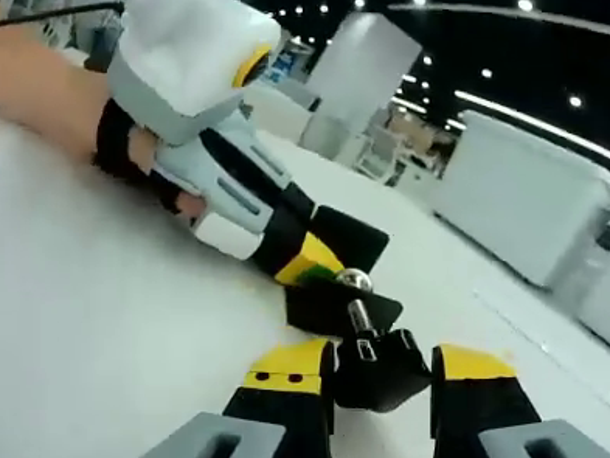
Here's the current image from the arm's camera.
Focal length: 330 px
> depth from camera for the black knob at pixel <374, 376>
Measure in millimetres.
100 millimetres
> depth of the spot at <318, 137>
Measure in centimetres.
380.1 centimetres
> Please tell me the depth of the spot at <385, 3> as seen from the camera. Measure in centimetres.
387.9 centimetres
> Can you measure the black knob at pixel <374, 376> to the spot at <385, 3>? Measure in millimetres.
5149 millimetres
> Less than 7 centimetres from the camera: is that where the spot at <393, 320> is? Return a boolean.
false
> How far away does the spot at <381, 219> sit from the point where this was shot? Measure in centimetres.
46.1 centimetres
